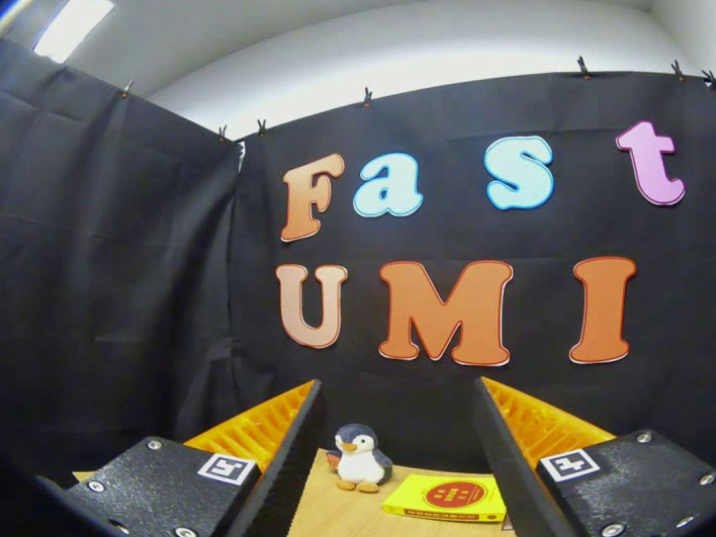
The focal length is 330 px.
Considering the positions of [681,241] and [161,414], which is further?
[161,414]

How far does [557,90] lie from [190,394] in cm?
176.0

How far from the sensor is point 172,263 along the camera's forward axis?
111.9 cm

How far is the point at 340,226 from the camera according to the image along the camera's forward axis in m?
1.067

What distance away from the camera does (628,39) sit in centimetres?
90.4

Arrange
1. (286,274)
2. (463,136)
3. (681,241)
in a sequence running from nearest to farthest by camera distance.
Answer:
(681,241) < (463,136) < (286,274)

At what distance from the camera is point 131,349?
90.4 centimetres

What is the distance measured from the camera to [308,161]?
1203 millimetres

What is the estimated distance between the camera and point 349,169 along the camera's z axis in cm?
109.0

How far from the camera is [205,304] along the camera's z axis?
120.5cm

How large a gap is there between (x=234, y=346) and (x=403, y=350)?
0.727m

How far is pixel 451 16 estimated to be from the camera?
127.4cm

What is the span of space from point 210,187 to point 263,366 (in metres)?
0.876

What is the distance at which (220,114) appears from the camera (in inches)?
70.60

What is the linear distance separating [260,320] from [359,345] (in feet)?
1.449

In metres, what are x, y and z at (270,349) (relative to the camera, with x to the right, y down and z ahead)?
(-0.323, 0.339, 1.153)

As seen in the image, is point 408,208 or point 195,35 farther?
point 195,35

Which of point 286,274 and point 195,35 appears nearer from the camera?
point 286,274

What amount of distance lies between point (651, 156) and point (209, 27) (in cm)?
276.7

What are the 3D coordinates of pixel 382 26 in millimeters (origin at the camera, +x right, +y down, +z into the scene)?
(90, -1622, 1450)

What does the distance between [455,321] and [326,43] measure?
6.347 feet

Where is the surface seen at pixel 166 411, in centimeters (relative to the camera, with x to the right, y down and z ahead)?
(-72.1, 60.6, 96.5)

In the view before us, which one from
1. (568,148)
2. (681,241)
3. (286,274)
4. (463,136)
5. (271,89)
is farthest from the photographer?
(271,89)
